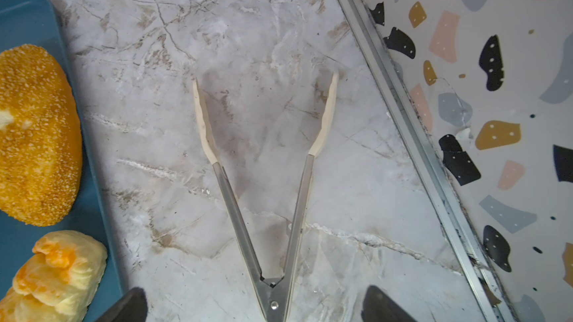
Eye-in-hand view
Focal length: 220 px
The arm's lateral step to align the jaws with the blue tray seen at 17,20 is 28.1 cm left.
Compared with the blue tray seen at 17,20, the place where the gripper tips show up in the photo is lower.
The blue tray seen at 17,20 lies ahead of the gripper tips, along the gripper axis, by 25.8 cm.
